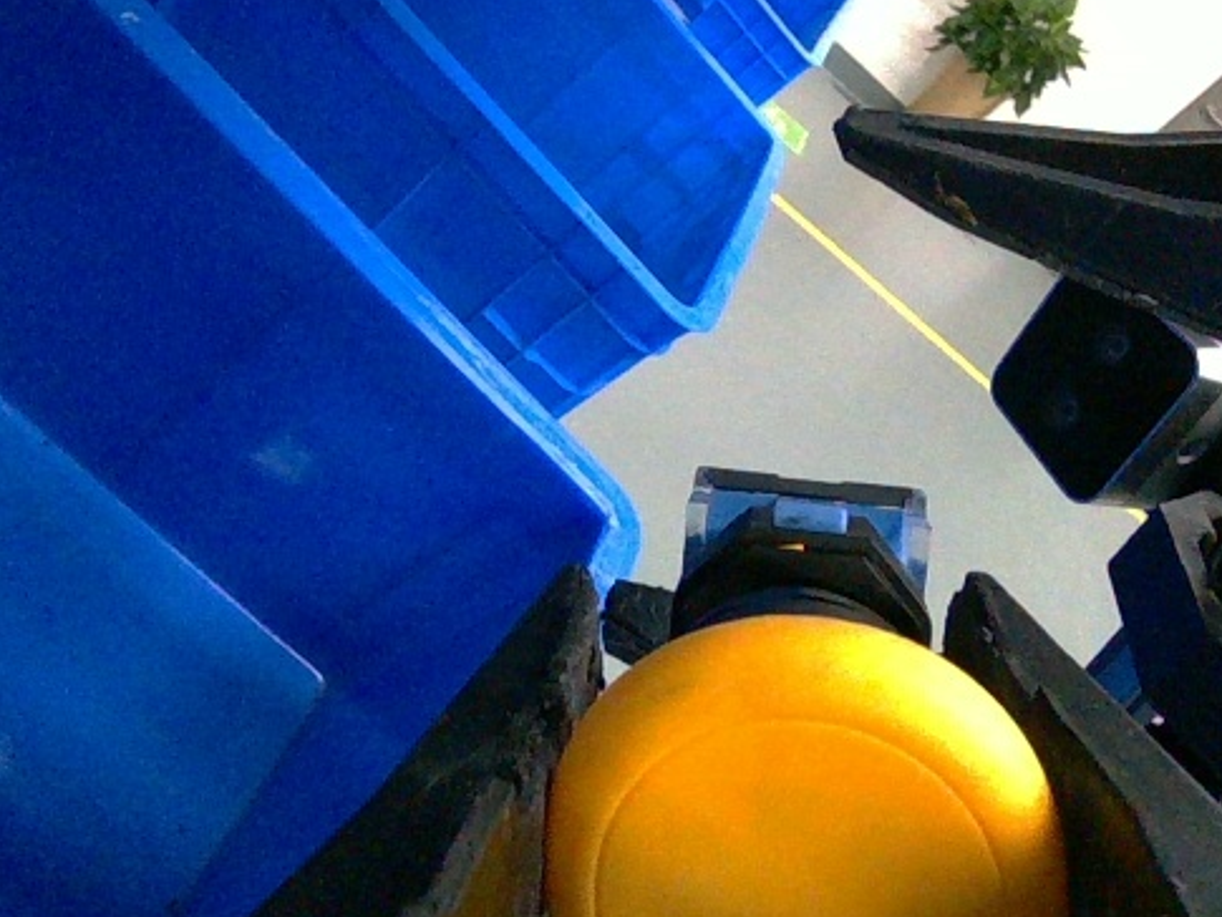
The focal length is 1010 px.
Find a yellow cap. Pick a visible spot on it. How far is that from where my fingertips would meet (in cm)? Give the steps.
Where the fingertips would meet: at (770, 588), depth ≈ 10.2 cm
Yellow cap: at (792, 792), depth ≈ 7.1 cm
Ahead = object depth - fingertip depth = 7.1 - 10.2 = -3.1 cm
Right of the fingertips ≈ -0.1 cm
Down from the fingertips ≈ 0.8 cm
Distance = √(ahead² + right² + down²) = √((-3.1)² + (-0.1)² + 0.8²) = 3.2 cm
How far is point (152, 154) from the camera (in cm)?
31.4
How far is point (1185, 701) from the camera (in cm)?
14.7
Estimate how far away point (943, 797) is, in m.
0.070
